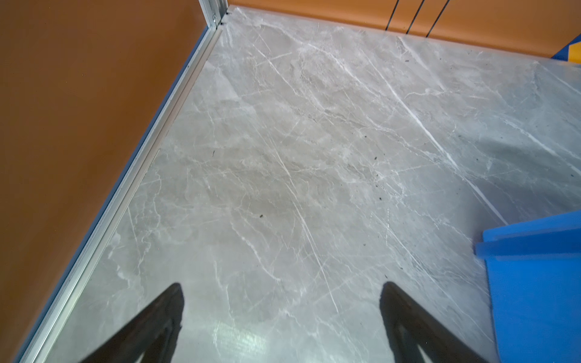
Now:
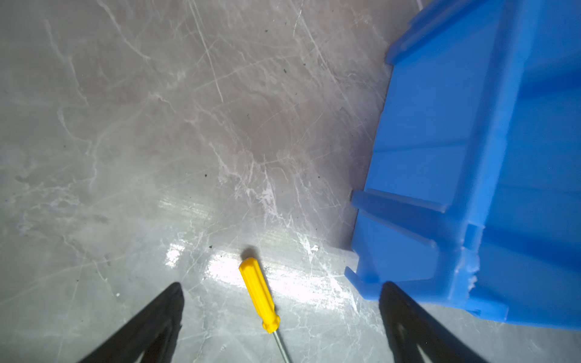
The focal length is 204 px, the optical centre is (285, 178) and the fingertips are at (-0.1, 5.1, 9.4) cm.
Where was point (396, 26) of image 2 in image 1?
[474, 223]
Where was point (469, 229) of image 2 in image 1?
out of view
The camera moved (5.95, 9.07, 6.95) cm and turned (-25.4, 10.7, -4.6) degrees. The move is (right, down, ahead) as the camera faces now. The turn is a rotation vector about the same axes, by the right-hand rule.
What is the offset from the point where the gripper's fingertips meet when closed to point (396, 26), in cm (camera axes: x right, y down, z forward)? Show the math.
Match in image 1: (474, 223)
Lens distortion: small, but non-square pixels can throw off triangulation
Estimated depth ≈ 20.1 cm
Right of the camera ≈ 11.1 cm
Down from the camera ≈ -14.0 cm
Offset = (right, down, depth) − fingertips = (11.1, -14.0, 20.1) − (-0.1, 5.1, 9.4) = (11.2, -19.1, 10.7) cm
If I closed now, would that point be between the fingertips? no
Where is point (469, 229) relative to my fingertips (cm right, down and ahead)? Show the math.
Match in image 1: out of view, so can't triangulate
Estimated depth ≈ 10.0 cm
Right of the camera = (x − centre x) × depth / focal length = (469 − 285) × 10.0 / 204 = 9.0 cm
Down from the camera = (y − centre y) × depth / focal length = (229 − 178) × 10.0 / 204 = 2.5 cm
Offset = (right, down, depth) − fingertips = (9.0, 2.5, 10.0) − (-0.1, 5.1, 9.4) = (9.1, -2.6, 0.6) cm
If I closed now, would that point be between the fingertips? no
